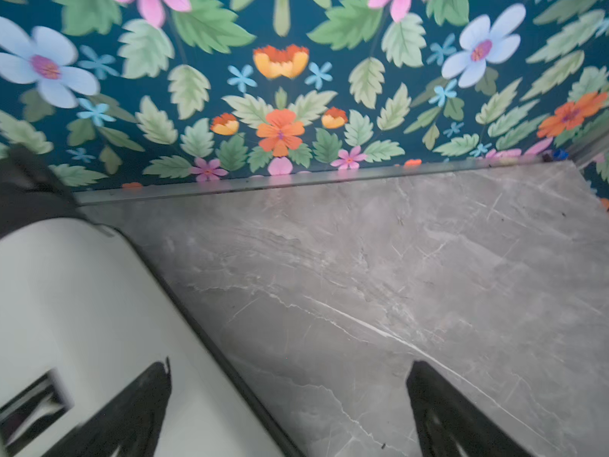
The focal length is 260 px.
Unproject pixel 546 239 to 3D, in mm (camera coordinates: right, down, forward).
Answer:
(399, 17, 442)

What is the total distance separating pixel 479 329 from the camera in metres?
0.369

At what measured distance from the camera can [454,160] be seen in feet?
1.633

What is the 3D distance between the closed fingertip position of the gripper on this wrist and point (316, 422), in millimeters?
267

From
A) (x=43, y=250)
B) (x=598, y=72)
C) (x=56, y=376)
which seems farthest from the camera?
(x=598, y=72)

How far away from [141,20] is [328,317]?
0.378 meters

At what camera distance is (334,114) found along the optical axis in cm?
37.1

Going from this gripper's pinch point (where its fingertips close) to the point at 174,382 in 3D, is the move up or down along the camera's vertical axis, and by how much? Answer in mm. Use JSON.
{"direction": "down", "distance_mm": 36}

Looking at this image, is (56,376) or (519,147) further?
(519,147)

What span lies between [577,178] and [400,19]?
484mm

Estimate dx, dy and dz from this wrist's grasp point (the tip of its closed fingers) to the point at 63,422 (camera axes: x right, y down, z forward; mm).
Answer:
(-107, 33, 19)

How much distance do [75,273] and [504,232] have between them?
55.4cm

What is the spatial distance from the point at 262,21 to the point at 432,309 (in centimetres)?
39.8

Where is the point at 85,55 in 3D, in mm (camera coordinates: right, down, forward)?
(-231, -170, 259)

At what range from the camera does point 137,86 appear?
0.964 feet

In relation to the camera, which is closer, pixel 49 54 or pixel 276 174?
pixel 49 54

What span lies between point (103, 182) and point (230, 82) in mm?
278

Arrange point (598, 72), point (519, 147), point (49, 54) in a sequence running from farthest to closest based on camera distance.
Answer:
point (519, 147)
point (598, 72)
point (49, 54)

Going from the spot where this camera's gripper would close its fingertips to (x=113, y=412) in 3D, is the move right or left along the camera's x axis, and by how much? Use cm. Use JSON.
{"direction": "left", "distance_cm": 4.7}

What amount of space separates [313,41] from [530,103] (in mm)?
360

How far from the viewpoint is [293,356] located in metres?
0.331

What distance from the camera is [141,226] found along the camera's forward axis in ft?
1.280

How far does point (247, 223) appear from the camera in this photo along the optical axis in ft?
1.336

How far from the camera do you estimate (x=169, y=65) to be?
28.1cm

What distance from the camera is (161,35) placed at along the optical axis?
0.257 meters

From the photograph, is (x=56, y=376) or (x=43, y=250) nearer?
(x=56, y=376)

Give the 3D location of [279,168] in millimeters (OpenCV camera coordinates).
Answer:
(-45, -96, 443)
